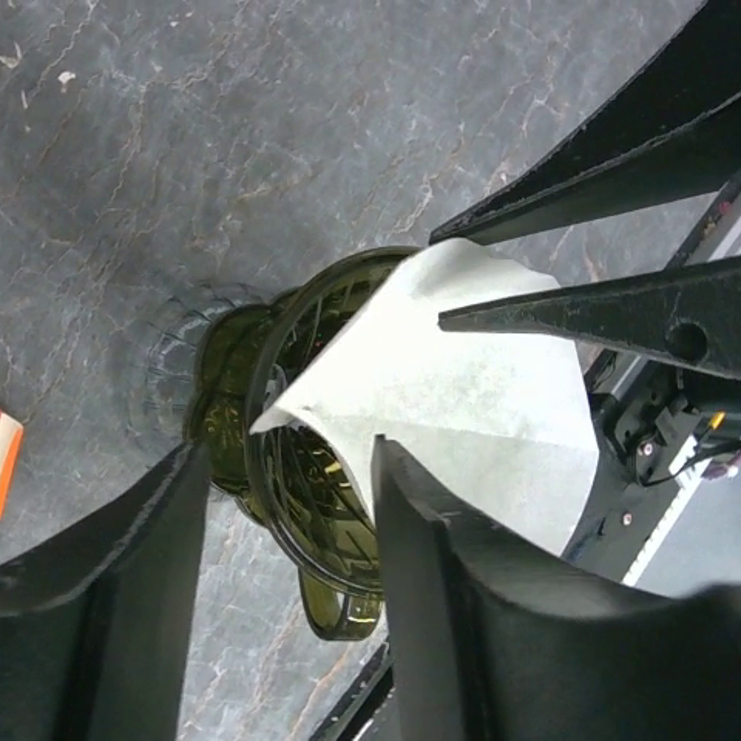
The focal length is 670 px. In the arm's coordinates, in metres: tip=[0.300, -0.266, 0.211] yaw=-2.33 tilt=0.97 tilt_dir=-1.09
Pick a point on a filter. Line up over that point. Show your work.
Filter: at (473, 388)
Going straight down, the gripper lands at: (115, 417)
Error right in the image ≈ 0.067 m
Error up in the image ≈ 0.014 m
Image right, in the arm's axes = (cos(yaw), sin(yaw)) = (cos(-2.33), sin(-2.33)) = (-0.688, -0.725)
Image up, in the arm's axes = (-sin(yaw), cos(yaw)) = (0.725, -0.688)
Move = error right · image right + error up · image up = 0.067 · (-0.688, -0.725) + 0.014 · (0.725, -0.688) = (-0.036, -0.058) m
New position = tip + move = (0.300, -0.266) + (-0.036, -0.058) = (0.264, -0.324) m
Distance to move = √((-0.036)² + (-0.058)²) = 0.068 m
Lined up to begin with (within 0.02 m)? 0.068 ≥ 0.02, so no
